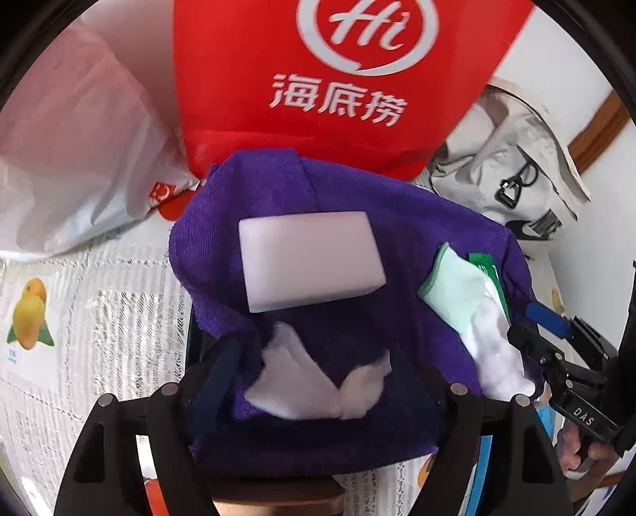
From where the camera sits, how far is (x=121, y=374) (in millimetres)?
115

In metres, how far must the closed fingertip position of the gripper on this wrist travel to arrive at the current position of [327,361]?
0.029

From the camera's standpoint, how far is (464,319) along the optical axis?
0.185m

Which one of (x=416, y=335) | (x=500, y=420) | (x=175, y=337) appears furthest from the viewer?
(x=416, y=335)

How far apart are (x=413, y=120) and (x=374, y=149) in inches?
1.67

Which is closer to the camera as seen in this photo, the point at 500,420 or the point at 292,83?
the point at 500,420

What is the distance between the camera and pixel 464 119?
0.177 m

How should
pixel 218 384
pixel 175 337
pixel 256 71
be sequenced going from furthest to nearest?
pixel 175 337
pixel 256 71
pixel 218 384

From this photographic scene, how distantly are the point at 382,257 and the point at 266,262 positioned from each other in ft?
0.344

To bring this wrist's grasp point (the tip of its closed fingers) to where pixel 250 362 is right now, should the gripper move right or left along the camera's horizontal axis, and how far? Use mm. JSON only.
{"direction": "left", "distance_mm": 34}

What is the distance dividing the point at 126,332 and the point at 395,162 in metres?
0.258

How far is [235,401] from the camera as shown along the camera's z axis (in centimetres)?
12.2

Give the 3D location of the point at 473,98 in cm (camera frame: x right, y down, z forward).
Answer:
(13.0, -14.6, 12.7)

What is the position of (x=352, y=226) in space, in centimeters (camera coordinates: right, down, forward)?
(2.3, -3.0, 14.6)

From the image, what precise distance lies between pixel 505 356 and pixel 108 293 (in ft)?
1.034

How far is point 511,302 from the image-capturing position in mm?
221

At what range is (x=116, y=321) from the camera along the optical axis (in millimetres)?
127

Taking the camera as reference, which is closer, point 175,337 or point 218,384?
point 218,384

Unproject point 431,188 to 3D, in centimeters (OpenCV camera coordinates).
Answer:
(14.9, -11.1, 27.0)

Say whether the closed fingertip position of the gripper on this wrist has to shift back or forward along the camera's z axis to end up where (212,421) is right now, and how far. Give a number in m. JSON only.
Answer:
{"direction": "back", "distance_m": 0.057}

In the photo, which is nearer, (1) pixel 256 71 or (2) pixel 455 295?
(1) pixel 256 71

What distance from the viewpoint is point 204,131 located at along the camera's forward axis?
0.479 feet

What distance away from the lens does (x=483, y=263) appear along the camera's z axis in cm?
22.4

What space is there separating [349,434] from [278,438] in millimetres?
41

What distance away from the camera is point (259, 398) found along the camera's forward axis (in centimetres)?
11.8

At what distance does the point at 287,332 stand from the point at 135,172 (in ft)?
0.517

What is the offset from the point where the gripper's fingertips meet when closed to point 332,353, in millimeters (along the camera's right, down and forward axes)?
(12, 15, 22)
